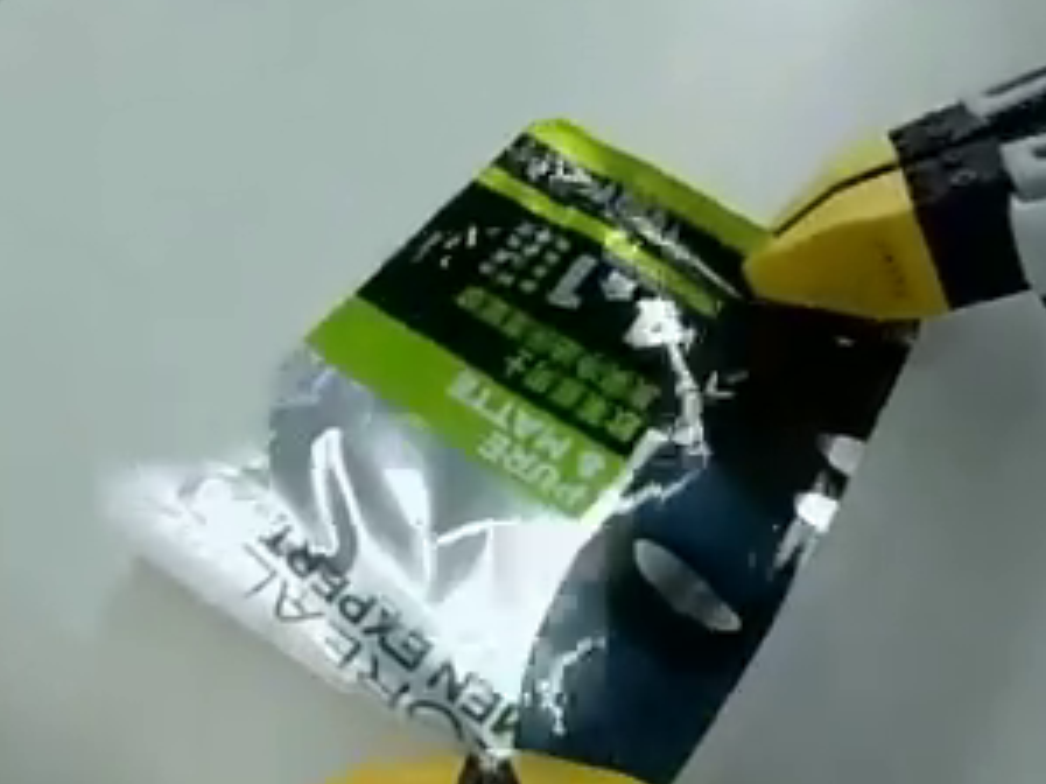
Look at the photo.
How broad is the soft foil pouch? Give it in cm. about 11.4 cm
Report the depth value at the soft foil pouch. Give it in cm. about 14.8 cm
